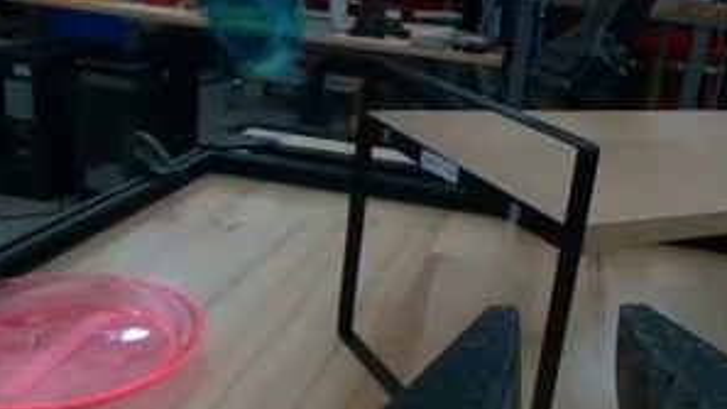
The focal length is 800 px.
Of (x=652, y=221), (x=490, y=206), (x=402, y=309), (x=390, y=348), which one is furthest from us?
(x=490, y=206)

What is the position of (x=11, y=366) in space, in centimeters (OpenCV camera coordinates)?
(-18.9, 8.9, 47.3)

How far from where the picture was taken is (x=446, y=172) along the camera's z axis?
0.399 meters

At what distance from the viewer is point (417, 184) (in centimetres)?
80.1

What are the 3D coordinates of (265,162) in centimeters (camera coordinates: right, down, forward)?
(-9.5, -4.2, 83.3)

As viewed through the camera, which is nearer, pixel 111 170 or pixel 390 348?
pixel 390 348

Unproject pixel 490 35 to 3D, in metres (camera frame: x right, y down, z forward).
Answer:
(0.496, -0.654, 3.038)

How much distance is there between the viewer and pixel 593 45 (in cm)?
70.2

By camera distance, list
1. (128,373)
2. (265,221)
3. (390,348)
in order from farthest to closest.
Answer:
(265,221) → (390,348) → (128,373)

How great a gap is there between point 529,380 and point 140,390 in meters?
0.221

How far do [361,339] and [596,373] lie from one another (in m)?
0.153

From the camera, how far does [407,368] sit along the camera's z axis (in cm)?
49.1

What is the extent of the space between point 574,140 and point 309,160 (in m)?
0.565

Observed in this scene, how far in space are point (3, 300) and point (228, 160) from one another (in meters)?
0.330

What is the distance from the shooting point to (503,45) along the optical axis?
2.998m

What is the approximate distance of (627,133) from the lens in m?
0.496

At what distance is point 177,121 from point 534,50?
61.69 inches

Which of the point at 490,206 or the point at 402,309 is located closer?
the point at 402,309

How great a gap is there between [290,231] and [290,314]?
16.0 centimetres

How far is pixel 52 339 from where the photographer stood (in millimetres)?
501

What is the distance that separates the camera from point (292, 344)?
51.2 cm

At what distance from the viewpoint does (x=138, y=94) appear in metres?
3.164
